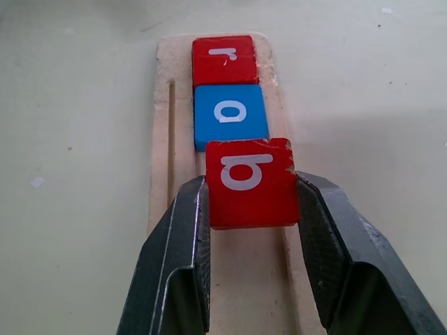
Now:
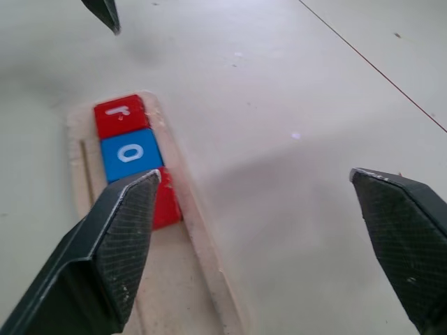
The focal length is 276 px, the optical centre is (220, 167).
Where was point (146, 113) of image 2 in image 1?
[257, 63]
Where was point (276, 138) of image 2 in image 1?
[423, 140]
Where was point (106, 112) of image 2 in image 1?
[207, 51]
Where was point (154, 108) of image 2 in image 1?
[268, 59]
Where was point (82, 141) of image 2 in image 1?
[171, 80]
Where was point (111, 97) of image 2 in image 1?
[215, 32]
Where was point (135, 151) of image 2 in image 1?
[236, 111]
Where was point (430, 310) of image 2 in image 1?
on the gripper
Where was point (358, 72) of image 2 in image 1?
out of view
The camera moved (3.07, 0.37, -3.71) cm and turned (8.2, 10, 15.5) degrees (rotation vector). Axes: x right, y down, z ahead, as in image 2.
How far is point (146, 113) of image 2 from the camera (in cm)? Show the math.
Same point in image 1: (257, 63)
Lens distortion: small
Without the rotation = (257, 63) rotated by (-8.2, -10, -15.5) degrees = (186, 106)
Parallax in x = 186 − 146 = 40 px
Pixels from centre = 186 − 220 = -34 px
Depth = (focal length × move right − pixels from centre × move ahead) ÷ parallax = (276 × 3.07 − (-34) × (-3.71)) ÷ 40 = (847.32 − 126.14) ÷ 40 = 721.18 ÷ 40 = 18.0 cm
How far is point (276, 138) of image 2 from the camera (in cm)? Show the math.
Same point in image 1: (423, 140)
Lens distortion: small
Without the rotation = (423, 140) rotated by (-8.2, -10, -15.5) degrees = (347, 139)
Parallax in x = 347 − 276 = 71 px
Pixels from centre = 347 − 220 = 127 px
Depth = (focal length × move right − pixels from centre × move ahead) ÷ parallax = (276 × 3.07 − 127 × (-3.71)) ÷ 71 = (847.32 − (-471.17)) ÷ 71 = 1318.49 ÷ 71 = 18.6 cm
